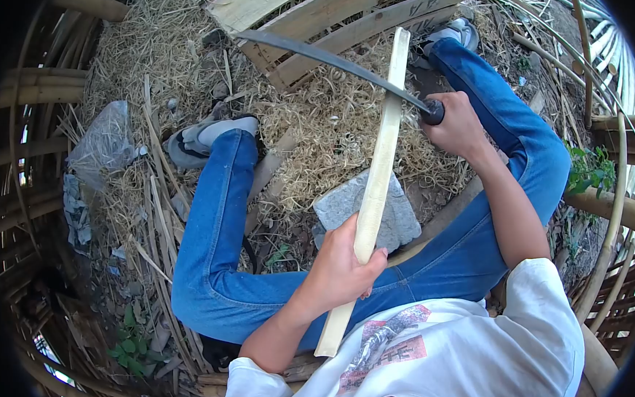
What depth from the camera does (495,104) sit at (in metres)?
0.325

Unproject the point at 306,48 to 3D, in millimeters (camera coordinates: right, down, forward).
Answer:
(-13, -165, 205)

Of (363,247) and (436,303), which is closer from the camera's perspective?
(363,247)

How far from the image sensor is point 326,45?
34.6cm

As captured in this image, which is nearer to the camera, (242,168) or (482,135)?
(482,135)

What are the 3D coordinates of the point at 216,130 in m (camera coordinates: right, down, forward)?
(-0.249, -0.169, 0.495)

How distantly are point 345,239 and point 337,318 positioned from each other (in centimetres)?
11.2

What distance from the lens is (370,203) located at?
0.860 feet

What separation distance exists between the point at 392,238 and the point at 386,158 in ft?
0.916

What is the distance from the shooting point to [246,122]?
20.08 inches

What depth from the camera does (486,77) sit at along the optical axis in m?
0.335

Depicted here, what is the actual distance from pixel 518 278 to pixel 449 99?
271 millimetres

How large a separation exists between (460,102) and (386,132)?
12.1 centimetres

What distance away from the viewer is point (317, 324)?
0.961 ft

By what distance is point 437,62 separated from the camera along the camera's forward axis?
0.432 metres

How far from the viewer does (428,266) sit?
0.358 metres

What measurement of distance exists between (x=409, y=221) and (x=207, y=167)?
46.7 centimetres

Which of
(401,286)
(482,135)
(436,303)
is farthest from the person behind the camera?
(401,286)

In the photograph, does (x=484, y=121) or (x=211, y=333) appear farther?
(x=484, y=121)

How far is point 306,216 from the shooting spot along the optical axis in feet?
1.925

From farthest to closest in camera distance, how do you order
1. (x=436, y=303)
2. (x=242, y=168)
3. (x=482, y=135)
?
1. (x=242, y=168)
2. (x=436, y=303)
3. (x=482, y=135)

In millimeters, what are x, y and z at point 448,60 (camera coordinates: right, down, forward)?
(318, -338, 399)

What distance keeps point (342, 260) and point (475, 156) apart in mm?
230
